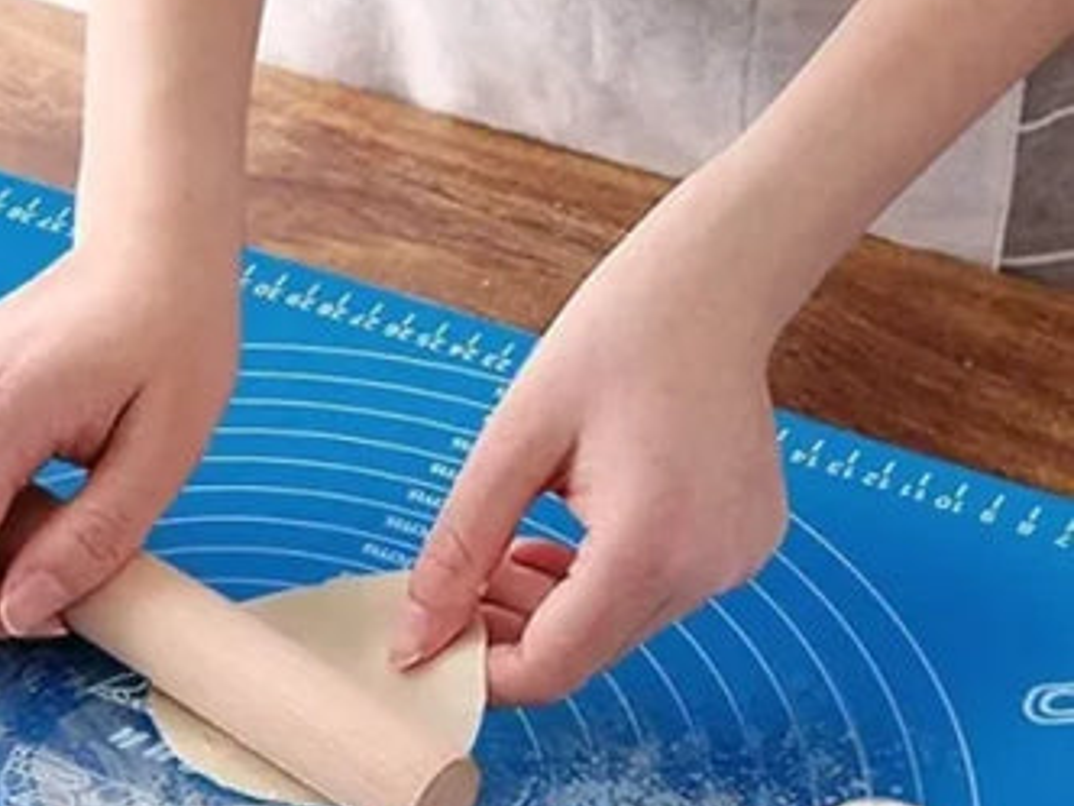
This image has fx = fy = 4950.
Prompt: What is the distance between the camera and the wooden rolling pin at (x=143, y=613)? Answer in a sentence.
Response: I'd say 116.3 centimeters.

